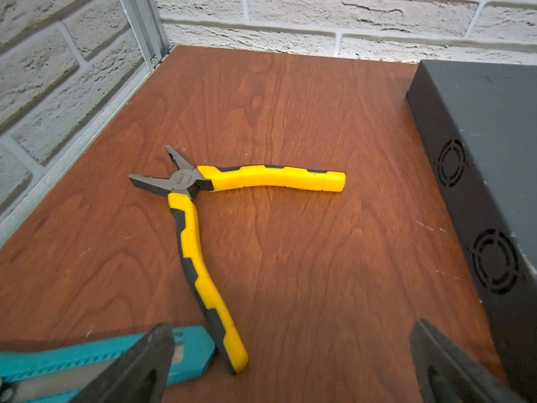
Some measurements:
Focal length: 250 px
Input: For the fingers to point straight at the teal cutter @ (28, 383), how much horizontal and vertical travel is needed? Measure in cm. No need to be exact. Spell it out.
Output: left: fourteen centimetres and down: five centimetres
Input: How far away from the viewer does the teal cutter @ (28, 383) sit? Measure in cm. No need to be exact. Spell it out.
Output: thirteen centimetres
